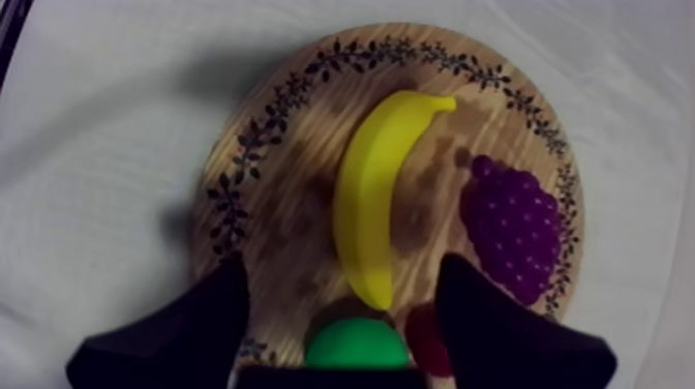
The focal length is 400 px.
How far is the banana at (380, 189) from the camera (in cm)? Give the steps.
Real size ≈ 12.4 cm
Edge pixels: (349, 283), (413, 91)
Apparent size = √((413 - 349)² + (283 - 91)²) = 202 px
Depth = focal length × real size / apparent size = 400 × 12.4 / 202 = 24.6 cm
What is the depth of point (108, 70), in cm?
20.5
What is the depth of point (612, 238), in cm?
33.7
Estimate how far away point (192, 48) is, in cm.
22.0
